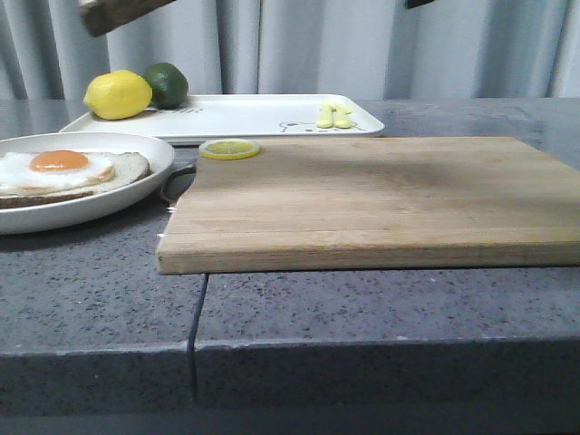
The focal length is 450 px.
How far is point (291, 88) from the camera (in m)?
0.817
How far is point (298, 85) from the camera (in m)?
0.826
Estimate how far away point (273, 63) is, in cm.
77.2
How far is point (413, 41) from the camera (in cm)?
84.3
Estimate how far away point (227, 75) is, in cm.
81.3
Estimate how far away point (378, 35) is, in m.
0.768
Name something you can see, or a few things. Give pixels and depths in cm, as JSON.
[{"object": "loose white bread slice", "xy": [99, 21], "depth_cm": 23.9}, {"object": "white round plate", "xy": [44, 215], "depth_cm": 27.5}, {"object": "green lime", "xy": [170, 88], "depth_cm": 65.2}, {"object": "grey curtain", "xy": [381, 48], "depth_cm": 77.5}, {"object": "yellow lemon", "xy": [123, 93], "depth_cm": 59.0}, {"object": "fried egg", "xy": [53, 170], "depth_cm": 33.9}]
